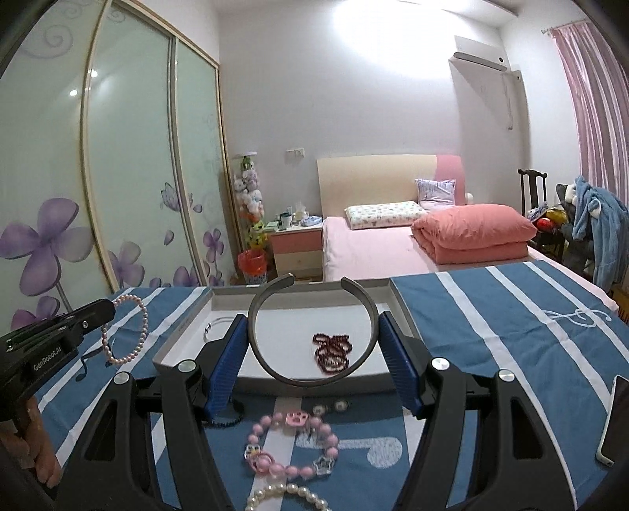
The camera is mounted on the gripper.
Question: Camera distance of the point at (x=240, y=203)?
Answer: The depth is 2.13 meters.

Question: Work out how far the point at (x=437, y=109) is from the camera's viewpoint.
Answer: 1.92 meters from the camera.

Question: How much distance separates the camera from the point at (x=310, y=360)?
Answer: Depth: 0.28 meters.

